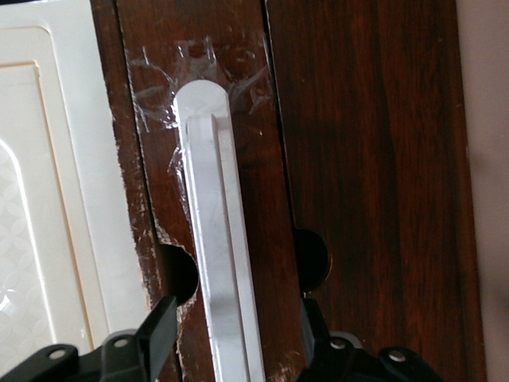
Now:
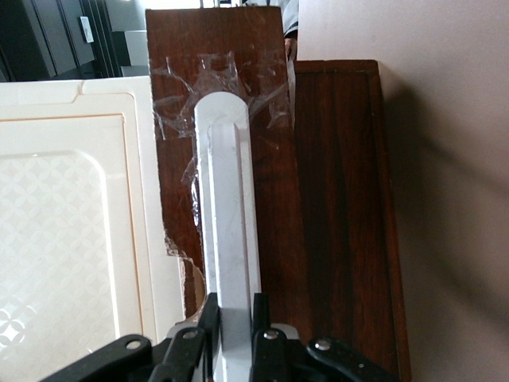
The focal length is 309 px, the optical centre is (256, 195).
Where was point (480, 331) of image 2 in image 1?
out of view
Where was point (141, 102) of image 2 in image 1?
[62, 40]
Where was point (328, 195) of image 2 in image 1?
[367, 177]
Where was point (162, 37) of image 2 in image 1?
moved
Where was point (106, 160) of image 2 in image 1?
[19, 137]
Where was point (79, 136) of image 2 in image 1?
out of view
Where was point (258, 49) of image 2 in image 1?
moved
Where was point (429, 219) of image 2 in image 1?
out of view
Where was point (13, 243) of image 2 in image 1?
out of view
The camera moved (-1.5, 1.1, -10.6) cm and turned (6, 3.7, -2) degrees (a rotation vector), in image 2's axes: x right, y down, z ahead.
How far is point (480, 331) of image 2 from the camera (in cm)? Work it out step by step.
In image 1: out of view, so can't triangulate
Estimated depth ~ 21.8 cm
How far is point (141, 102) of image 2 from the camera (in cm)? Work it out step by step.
In image 1: (62, 40)
Lens distortion: small
Without the rotation = (62, 40) rotated by (-6, -3.7, 2) degrees = (48, 66)
Disparity in x = 48 - 141 = -93 px
Pixels from centre = 48 - 256 = -208 px
Depth = (focal length * move right - pixels from centre * move ahead) / disparity = (309 * (-1.5) - (-208) * (-10.6)) / (-93) = (-463.5 - 2204.8) / (-93) = -2668.3 / (-93) = 28.7 cm
